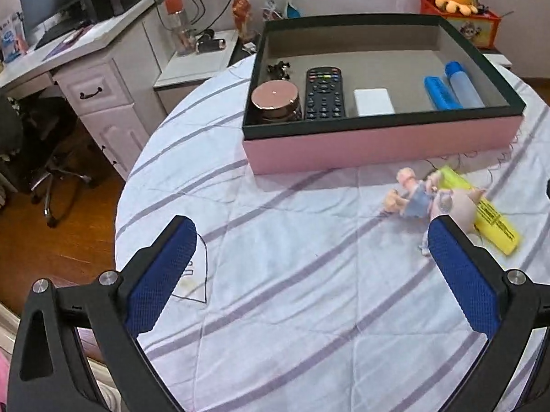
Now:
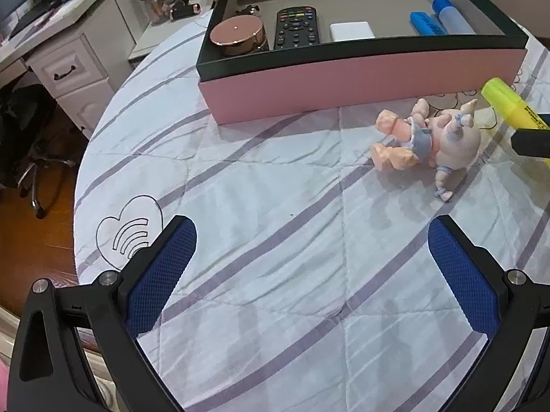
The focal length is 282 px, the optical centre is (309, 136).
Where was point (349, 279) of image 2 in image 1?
[359, 306]
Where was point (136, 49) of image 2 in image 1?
[161, 78]
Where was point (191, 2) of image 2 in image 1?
[216, 36]
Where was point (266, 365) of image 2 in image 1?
[290, 371]
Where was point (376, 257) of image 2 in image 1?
[382, 291]
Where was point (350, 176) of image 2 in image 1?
[365, 226]
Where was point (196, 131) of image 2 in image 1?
[235, 179]
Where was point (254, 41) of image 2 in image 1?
[290, 106]
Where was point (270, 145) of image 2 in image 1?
[300, 197]
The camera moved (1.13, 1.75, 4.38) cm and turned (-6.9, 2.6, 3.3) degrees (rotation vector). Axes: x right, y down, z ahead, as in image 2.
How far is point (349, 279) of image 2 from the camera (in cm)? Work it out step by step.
Same point in image 1: (359, 306)
Lens distortion: too large to triangulate
Depth by eye ≈ 14.0 cm
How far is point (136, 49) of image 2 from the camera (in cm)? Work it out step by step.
Same point in image 1: (161, 78)
Lens distortion: too large to triangulate
Depth by eye ≈ 86.8 cm
